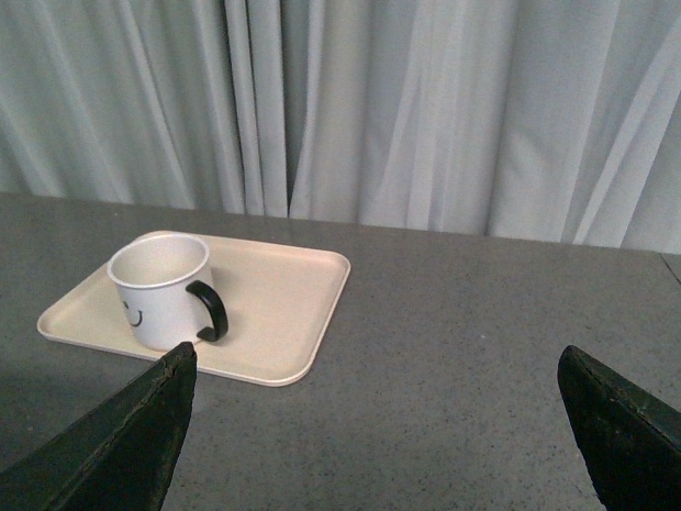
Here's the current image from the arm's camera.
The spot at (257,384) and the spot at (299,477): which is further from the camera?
spot at (257,384)
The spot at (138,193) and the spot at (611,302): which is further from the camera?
spot at (138,193)
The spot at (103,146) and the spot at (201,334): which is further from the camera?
spot at (103,146)
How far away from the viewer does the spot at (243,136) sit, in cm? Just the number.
63.3
